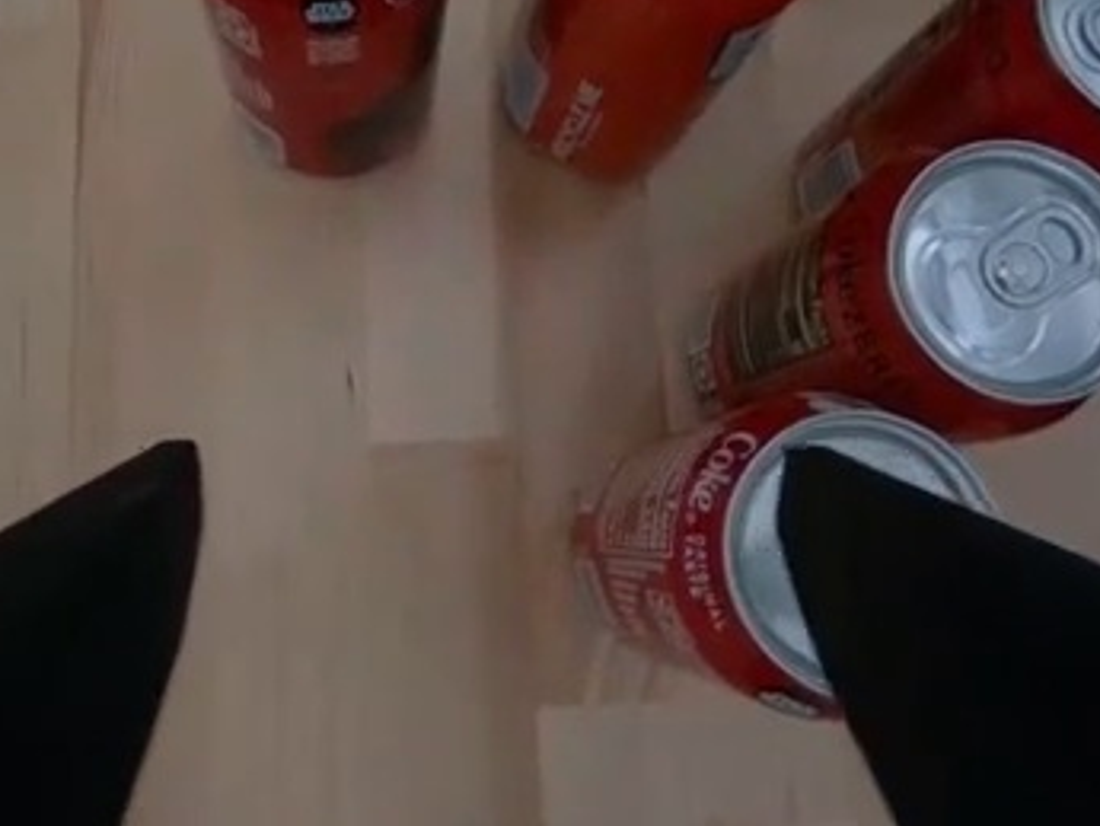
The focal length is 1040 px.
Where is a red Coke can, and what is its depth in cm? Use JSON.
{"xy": [954, 304], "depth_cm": 20.5}
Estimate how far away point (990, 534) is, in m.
0.08
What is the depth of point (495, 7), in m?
0.35
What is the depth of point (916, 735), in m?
0.08
